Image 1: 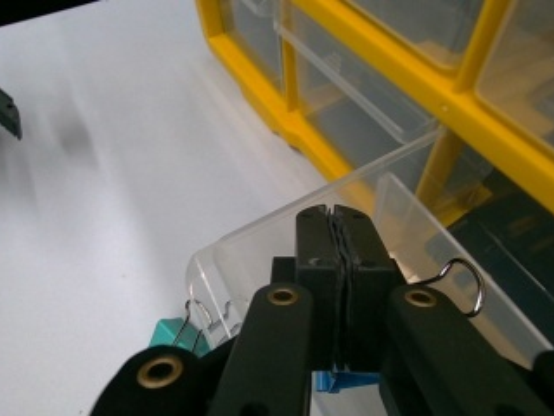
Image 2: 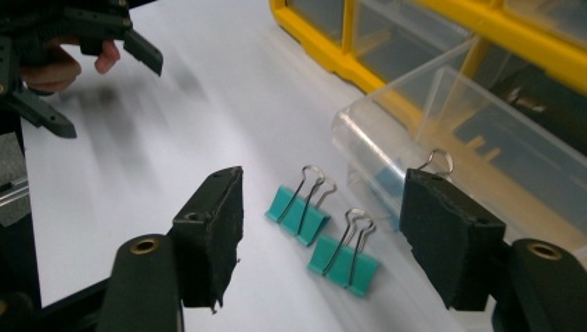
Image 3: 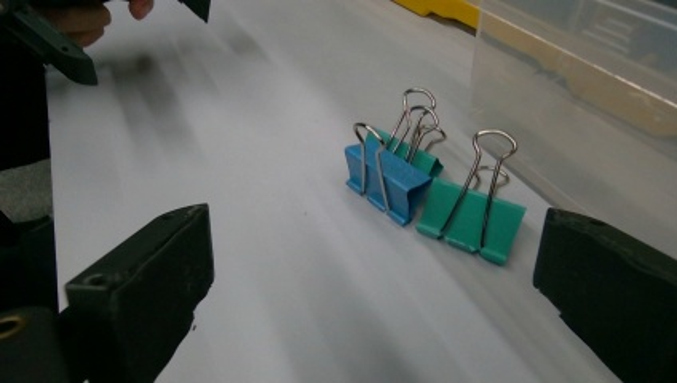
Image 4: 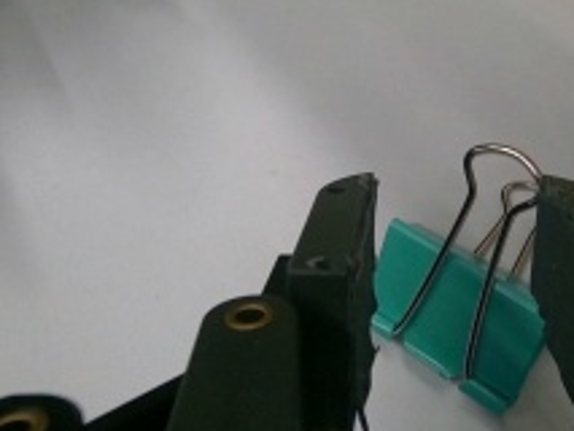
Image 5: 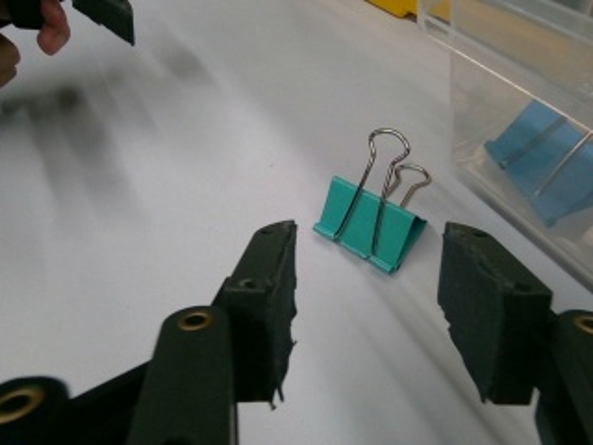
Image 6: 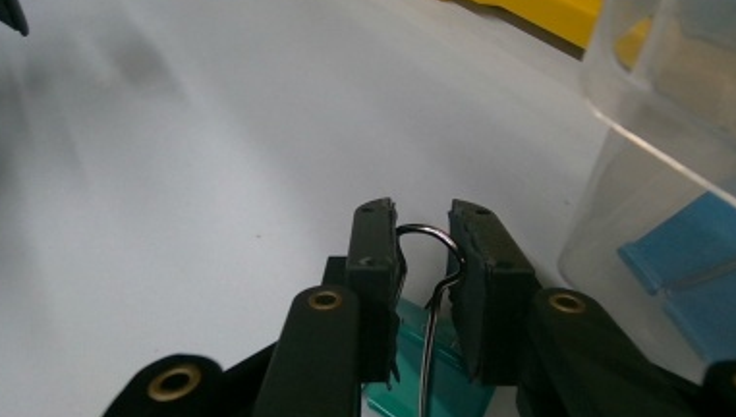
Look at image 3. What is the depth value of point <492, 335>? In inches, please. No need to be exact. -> 5 inches
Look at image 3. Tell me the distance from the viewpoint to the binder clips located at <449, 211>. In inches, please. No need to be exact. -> 6 inches
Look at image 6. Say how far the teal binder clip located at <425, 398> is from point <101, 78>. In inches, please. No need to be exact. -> 9 inches
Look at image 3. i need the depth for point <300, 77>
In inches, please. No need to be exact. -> 10 inches
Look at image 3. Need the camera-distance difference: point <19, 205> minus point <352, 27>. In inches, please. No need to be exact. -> 30 inches
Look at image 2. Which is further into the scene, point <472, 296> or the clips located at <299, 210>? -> The clips located at <299, 210>
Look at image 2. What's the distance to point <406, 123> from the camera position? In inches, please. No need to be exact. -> 8 inches
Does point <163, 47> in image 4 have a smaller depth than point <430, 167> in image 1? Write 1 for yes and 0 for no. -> 0
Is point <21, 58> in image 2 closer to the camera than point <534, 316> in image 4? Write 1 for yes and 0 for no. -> 0
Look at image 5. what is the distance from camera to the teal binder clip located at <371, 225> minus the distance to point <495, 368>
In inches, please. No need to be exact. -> 4 inches
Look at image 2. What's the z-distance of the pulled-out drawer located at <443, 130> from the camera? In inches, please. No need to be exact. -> 8 inches
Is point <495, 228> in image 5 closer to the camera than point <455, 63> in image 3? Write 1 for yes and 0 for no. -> 1
